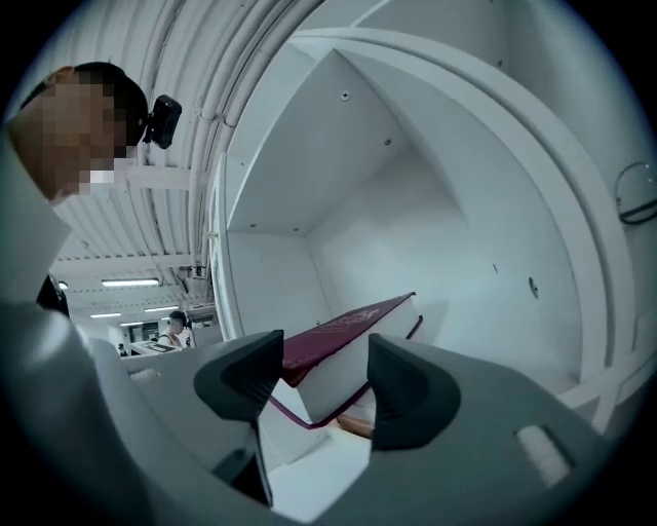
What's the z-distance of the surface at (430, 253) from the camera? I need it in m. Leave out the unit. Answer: 0.247
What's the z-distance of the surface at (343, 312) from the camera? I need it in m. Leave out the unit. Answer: 0.398
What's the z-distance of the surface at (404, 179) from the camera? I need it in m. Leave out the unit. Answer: 0.266
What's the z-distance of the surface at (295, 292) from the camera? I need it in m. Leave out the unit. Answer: 0.385
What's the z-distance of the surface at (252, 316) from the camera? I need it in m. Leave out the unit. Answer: 0.290
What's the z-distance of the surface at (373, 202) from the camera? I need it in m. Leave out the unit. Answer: 0.320
